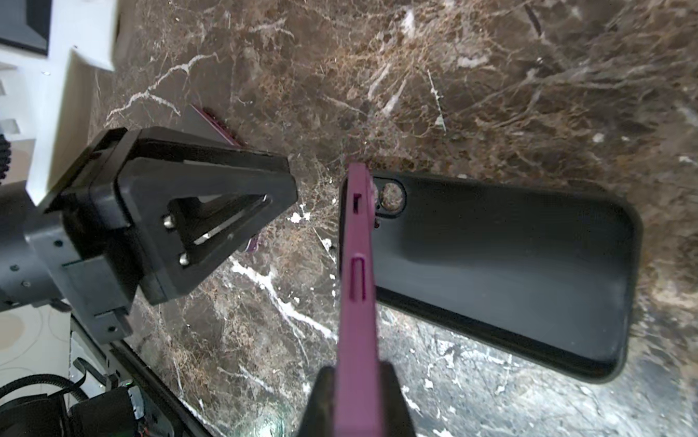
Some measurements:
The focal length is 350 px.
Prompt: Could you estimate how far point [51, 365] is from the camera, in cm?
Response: Maybe 64.5 centimetres.

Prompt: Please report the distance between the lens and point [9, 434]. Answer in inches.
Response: It's 13.8 inches away.

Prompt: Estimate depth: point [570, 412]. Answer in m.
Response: Looks like 0.160 metres.

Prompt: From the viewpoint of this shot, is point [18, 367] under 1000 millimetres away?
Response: yep

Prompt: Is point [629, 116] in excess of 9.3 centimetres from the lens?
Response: yep

